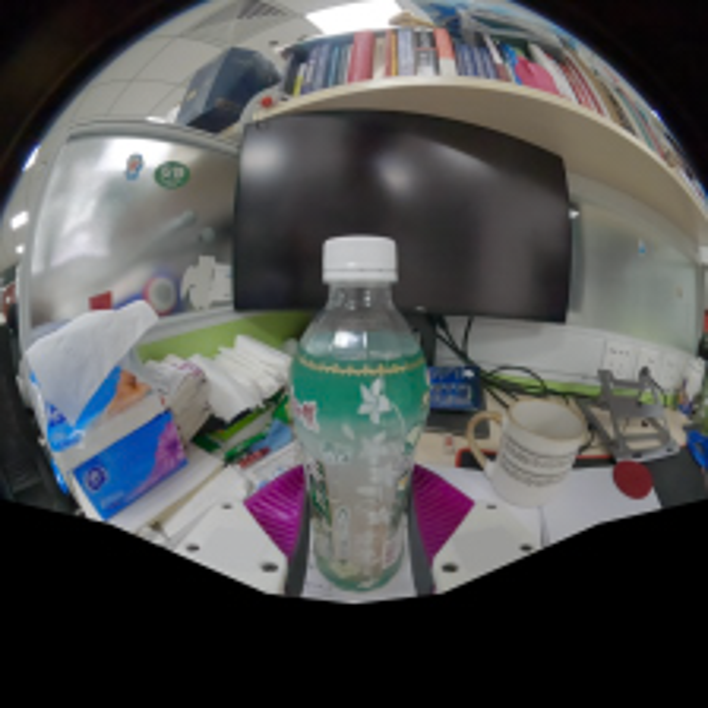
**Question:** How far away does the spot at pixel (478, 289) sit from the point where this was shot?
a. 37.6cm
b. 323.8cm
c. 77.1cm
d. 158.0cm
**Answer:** a

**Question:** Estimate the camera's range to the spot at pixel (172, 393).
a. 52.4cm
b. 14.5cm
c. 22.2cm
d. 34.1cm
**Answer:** c

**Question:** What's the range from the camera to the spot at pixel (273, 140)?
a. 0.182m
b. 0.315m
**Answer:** b

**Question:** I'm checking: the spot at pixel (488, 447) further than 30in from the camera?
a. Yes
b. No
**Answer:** b

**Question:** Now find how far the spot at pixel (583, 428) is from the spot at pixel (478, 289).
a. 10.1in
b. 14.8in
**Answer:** a

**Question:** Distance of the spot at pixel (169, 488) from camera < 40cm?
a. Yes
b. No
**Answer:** a

